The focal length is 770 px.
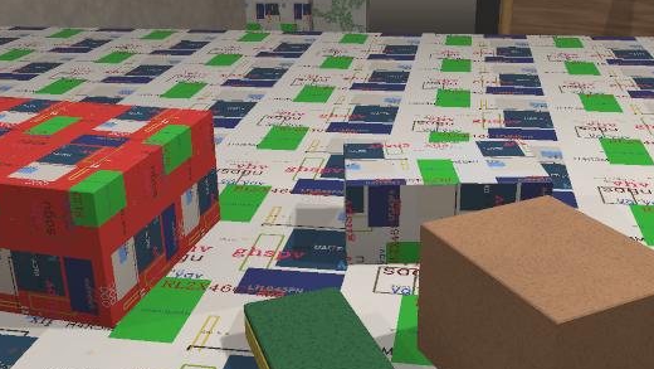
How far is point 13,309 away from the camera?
508mm

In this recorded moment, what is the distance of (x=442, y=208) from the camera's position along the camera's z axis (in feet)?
1.79

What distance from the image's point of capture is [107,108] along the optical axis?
0.62m

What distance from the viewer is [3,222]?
0.48m

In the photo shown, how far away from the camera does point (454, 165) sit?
57.0 cm

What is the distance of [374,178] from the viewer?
1.804 ft

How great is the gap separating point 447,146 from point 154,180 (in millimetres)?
232

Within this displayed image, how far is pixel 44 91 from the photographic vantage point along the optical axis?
1038 mm

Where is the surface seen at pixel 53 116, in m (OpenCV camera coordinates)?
(-0.213, -0.053, 0.599)

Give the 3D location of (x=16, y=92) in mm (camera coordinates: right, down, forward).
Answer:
(-417, -123, 1034)

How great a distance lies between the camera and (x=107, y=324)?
0.49 meters

